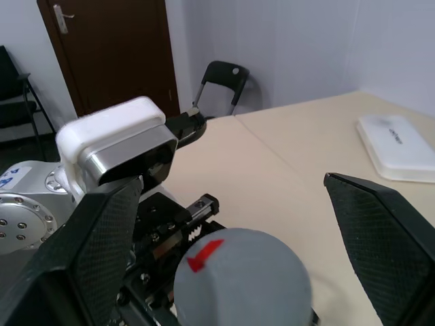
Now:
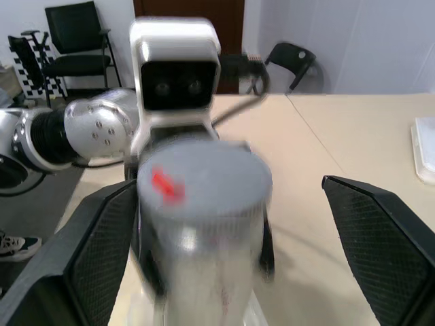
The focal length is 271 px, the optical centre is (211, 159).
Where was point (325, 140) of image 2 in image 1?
[283, 156]
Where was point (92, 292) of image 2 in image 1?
on the gripper
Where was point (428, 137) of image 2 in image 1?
[377, 134]
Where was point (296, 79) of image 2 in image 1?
[235, 95]
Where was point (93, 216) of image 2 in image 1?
on the gripper
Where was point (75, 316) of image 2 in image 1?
on the gripper
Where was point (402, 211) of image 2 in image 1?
on the gripper
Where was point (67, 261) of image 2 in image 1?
on the gripper
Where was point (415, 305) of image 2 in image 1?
on the gripper
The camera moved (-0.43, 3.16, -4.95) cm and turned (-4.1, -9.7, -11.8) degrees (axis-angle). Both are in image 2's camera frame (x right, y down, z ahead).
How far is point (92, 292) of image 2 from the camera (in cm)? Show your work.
Same point in image 1: it moves with the camera, so can't triangulate
Depth ≈ 6.3 cm
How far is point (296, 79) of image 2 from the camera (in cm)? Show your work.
Same point in image 1: (235, 95)
Lens distortion: small
With the camera's turn undone = (235, 95) rotated by (4.1, 9.7, 11.8) degrees = (299, 83)
Shift in y = 83 - 79 = 4 px, too small to triangulate
Depth ≈ 109.3 cm
